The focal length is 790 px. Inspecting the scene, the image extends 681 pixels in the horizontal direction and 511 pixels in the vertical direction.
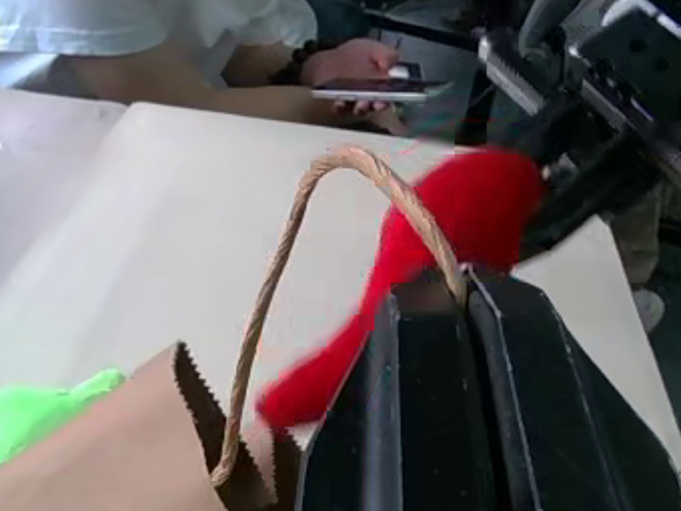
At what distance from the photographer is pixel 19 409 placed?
30.2cm

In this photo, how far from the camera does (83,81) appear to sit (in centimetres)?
76.4

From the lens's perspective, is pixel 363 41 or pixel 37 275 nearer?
pixel 37 275

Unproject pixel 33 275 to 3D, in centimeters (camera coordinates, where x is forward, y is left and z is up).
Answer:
(45.2, 17.1, -1.1)

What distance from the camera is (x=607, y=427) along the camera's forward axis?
0.066 m

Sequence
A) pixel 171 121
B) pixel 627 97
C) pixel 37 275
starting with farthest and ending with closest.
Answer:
pixel 171 121, pixel 37 275, pixel 627 97

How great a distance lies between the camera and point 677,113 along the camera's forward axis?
0.726 ft

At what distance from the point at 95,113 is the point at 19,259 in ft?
0.666

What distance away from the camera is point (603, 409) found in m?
0.068

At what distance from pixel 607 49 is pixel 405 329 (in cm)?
18.1

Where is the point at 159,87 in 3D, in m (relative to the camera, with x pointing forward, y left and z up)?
(0.782, 0.175, 0.164)

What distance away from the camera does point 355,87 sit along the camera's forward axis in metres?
0.833

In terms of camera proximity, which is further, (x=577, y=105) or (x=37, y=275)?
(x=37, y=275)

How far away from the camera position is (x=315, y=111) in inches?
31.90

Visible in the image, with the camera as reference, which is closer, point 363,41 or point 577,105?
point 577,105

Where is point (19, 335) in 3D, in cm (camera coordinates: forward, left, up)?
(41.3, 16.3, -4.1)

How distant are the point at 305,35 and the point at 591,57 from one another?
906mm

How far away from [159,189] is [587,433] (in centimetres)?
49.8

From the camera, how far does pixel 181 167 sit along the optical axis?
56.7cm

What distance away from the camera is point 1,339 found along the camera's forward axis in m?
0.409

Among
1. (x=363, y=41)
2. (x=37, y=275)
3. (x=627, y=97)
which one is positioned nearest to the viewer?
(x=627, y=97)

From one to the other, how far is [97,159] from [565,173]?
41.0 centimetres

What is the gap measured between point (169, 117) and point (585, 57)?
1.517 ft
